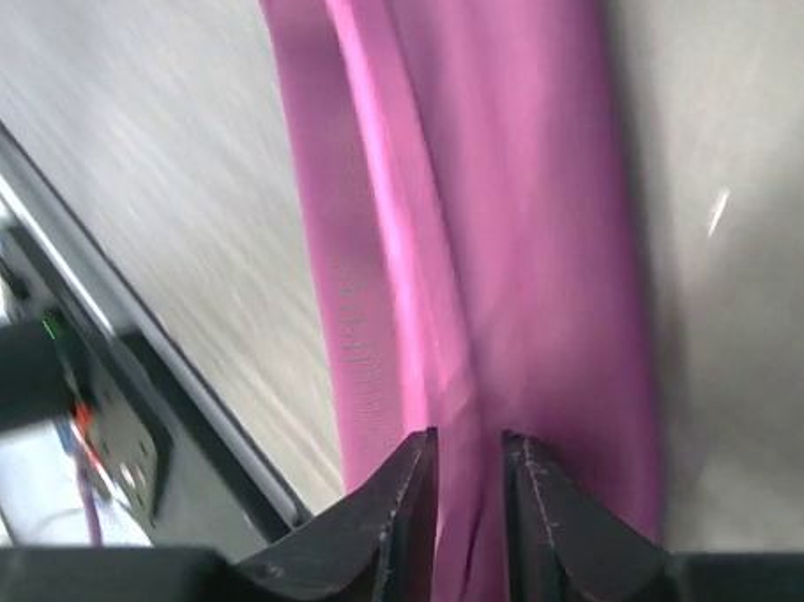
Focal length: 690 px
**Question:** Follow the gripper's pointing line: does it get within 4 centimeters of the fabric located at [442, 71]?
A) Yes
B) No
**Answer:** B

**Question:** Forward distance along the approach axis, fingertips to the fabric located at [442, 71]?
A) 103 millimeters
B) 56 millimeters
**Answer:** B

